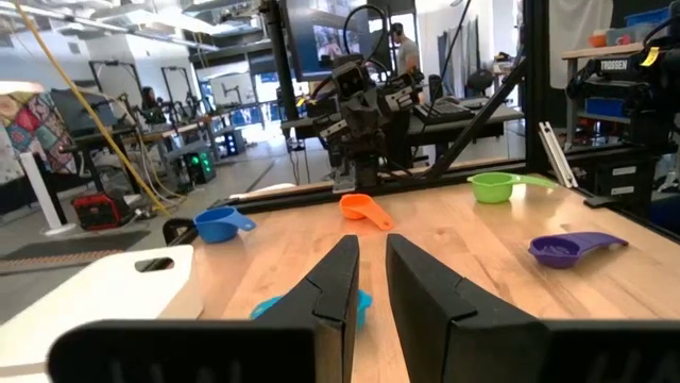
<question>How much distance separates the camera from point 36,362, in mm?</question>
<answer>289mm</answer>
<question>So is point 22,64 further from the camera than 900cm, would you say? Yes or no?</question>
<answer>no</answer>
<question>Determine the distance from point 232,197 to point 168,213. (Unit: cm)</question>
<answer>313.1cm</answer>
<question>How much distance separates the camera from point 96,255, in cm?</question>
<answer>295.9cm</answer>
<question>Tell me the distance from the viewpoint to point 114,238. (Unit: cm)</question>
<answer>326.3cm</answer>
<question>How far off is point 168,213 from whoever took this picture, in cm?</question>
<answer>356.5cm</answer>
